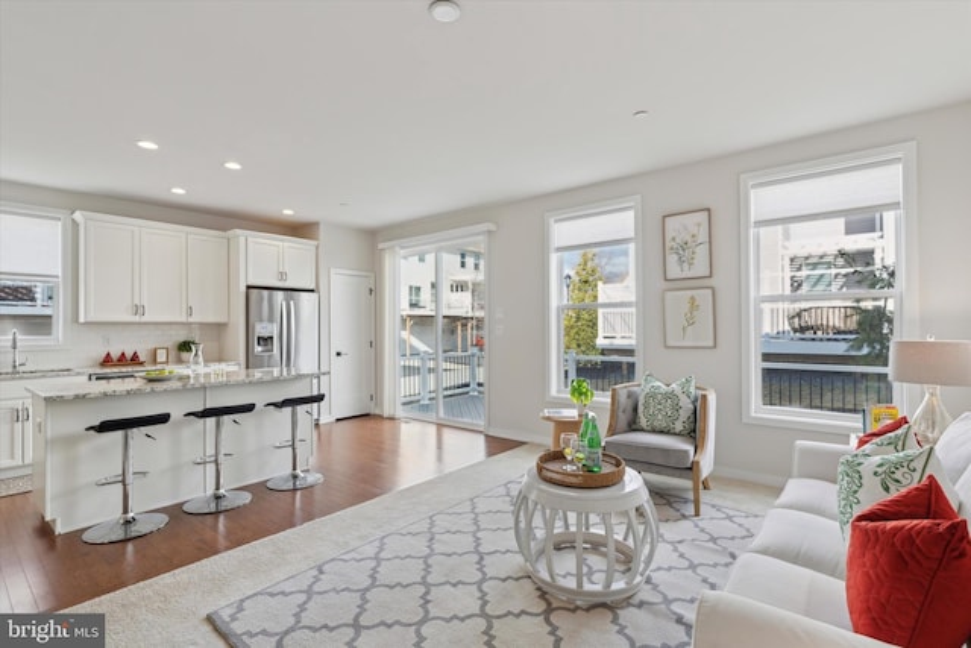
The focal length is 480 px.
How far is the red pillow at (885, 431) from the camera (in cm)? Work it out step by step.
Endpoints: (856, 444), (907, 419)
Physical size: about 25.7 cm
Apparent size = sqrt((907 - 856)^2 + (444 - 419)^2) = 57 px
Depth = focal length * physical size / apparent size = 480 * 25.7 / 57 = 216.4 cm
